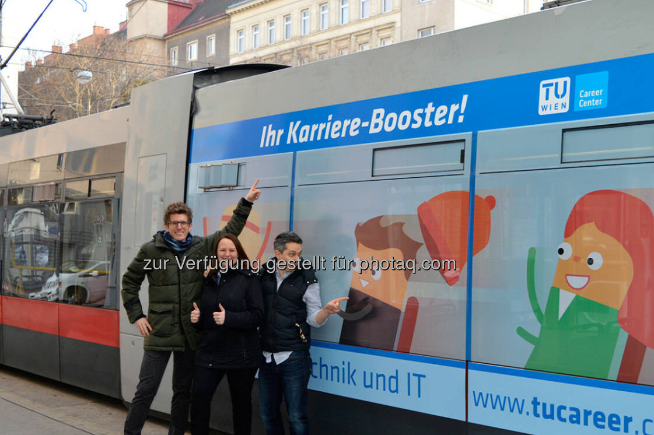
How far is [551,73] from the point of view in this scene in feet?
13.7

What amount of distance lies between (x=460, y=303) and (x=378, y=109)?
141 centimetres

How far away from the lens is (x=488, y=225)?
4.34 meters

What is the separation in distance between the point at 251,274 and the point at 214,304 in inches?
12.3

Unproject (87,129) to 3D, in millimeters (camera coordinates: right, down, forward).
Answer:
(-2509, -927, 8169)

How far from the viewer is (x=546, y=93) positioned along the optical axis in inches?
164

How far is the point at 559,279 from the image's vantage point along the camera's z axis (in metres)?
4.00

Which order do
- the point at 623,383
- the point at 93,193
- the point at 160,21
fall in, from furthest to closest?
the point at 160,21 → the point at 93,193 → the point at 623,383

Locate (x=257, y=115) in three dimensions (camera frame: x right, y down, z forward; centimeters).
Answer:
(-53, -78, 601)

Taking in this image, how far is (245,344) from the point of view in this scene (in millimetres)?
5164

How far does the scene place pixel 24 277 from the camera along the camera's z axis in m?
9.12

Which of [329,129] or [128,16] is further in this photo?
[128,16]

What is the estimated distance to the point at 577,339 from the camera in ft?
12.8

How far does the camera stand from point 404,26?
128 feet

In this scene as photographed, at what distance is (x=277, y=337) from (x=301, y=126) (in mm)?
1523

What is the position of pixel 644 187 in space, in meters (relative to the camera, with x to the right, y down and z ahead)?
(1.49, -0.14, 3.73)

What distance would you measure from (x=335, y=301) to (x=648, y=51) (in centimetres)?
227

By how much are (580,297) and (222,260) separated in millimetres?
2312

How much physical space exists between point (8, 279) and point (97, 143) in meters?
2.64

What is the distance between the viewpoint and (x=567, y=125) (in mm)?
4039

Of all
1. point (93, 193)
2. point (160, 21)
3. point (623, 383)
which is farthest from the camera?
point (160, 21)

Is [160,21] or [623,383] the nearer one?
[623,383]

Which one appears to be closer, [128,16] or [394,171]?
[394,171]
